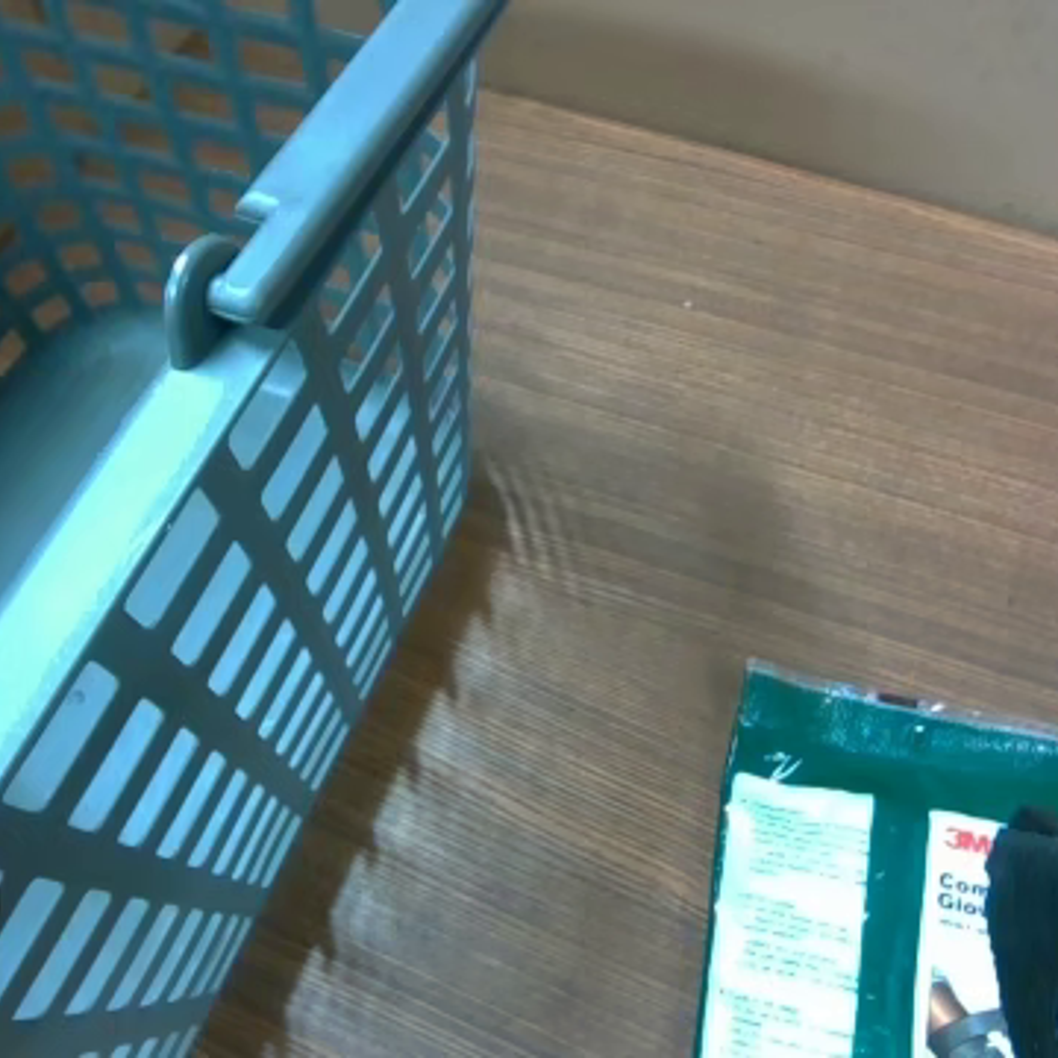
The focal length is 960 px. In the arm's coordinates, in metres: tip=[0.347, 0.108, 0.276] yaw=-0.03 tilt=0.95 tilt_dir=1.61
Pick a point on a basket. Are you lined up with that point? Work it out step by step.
Basket: at (10, 483)
Spot straight below the gripper: (565, 993)
Gap right in the picture ≈ -0.251 m
Gap up in the picture ≈ 0.212 m
Picture right, in the arm's axes = (cos(yaw), sin(yaw)) = (cos(-0.03), sin(-0.03)) = (1.000, -0.030)
Picture up, in the arm's axes = (-sin(yaw), cos(yaw)) = (0.030, 1.000)
Move = gap right × picture right + gap up × picture up = -0.251 × (1.000, -0.030) + 0.212 × (0.030, 1.000) = (-0.245, 0.220) m
Target = tip + move = (0.347, 0.108) + (-0.245, 0.220) = (0.102, 0.328) m
Distance to move = √((-0.245)² + 0.220²) = 0.329 m
Lined up (within 0.02 m)? 0.329 ≥ 0.02, so no
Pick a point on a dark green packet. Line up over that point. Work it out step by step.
Dark green packet: at (880, 780)
Spot straight below the gripper: (565, 993)
Gap right in the picture ≈ 0.123 m
Gap up in the picture ≈ 0.074 m
Picture right, in the arm's axes = (cos(yaw), sin(yaw)) = (cos(-0.03), sin(-0.03)) = (1.000, -0.030)
Picture up, in the arm's axes = (-sin(yaw), cos(yaw)) = (0.030, 1.000)
Move = gap right × picture right + gap up × picture up = 0.123 × (1.000, -0.030) + 0.074 × (0.030, 1.000) = (0.125, 0.070) m
Target = tip + move = (0.347, 0.108) + (0.125, 0.070) = (0.472, 0.178) m
Distance to move = √(0.125² + 0.070²) = 0.143 m
Lined up before moving (within 0.02 m)? 0.143 ≥ 0.02, so no
